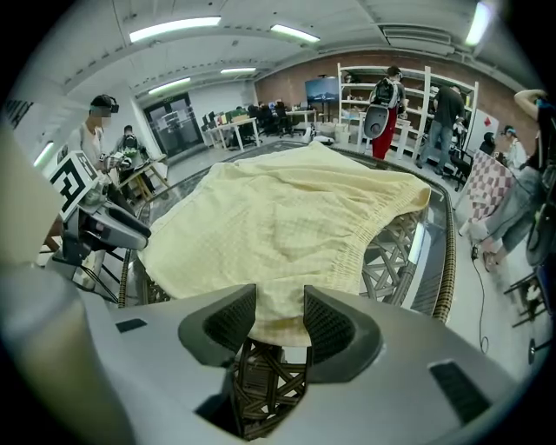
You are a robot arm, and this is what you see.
camera range to the pants located at 279,217	6.2 inches
camera-nearest of the point at 315,201 and the point at 327,127	the point at 315,201
the point at 321,195 z-depth	7.0 inches
the point at 337,275 distance from lens	4.0 inches
the point at 168,223 depth estimate	8.3 inches
